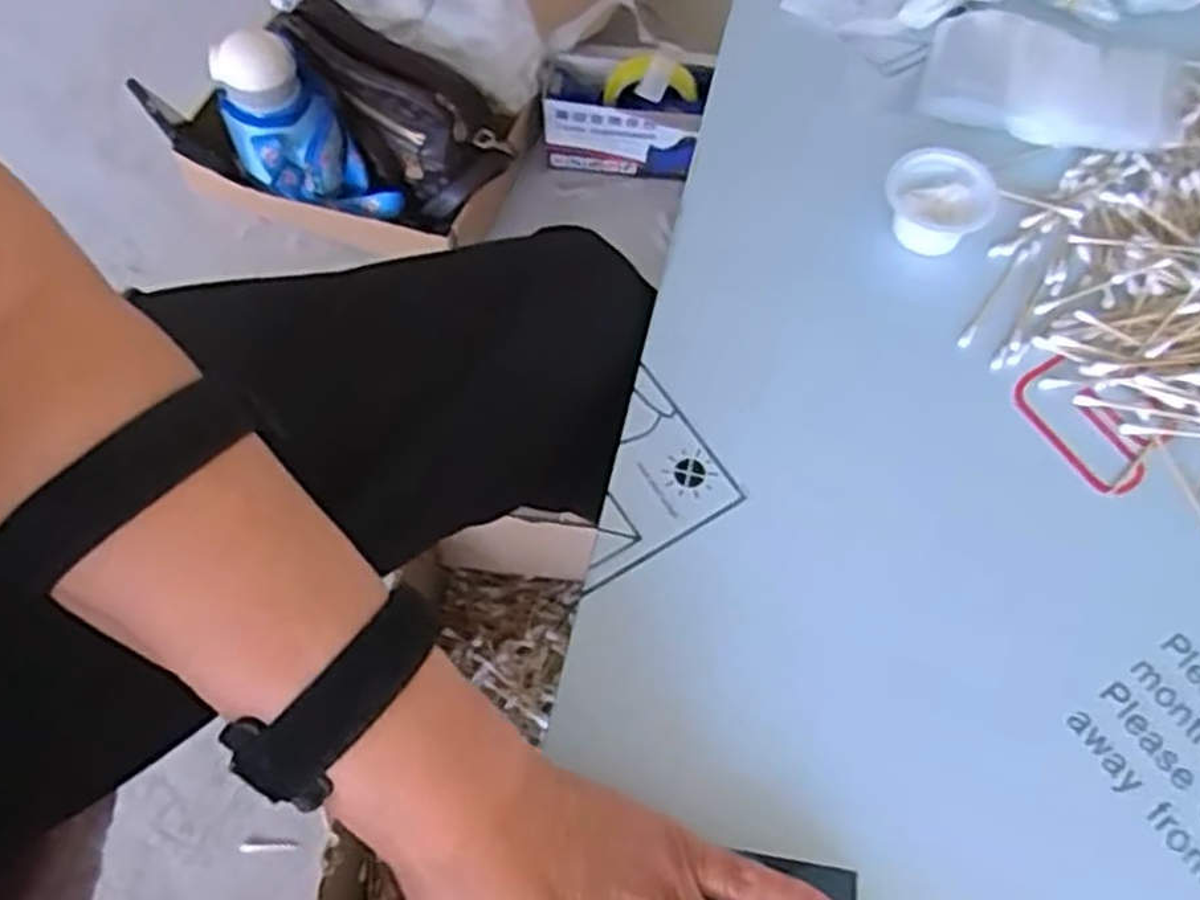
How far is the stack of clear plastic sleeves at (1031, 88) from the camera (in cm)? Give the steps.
Edge pixels: (927, 54), (1176, 121)
True size ≈ 14.2 cm
Apparent size = √((1176 − 927)² + (121 − 54)²) = 258 px
Focal length ≈ 940 px
Distance = focal length × true size ÷ apparent size = 940 × 14.2 ÷ 258 = 51.7 cm
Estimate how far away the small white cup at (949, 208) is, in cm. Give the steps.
Edge pixels: (885, 197), (1000, 197)
True size ≈ 5.8 cm
Apparent size = 1000 − 885 = 115 px
Distance = focal length × true size ÷ apparent size = 940 × 5.8 ÷ 115 = 47.4 cm
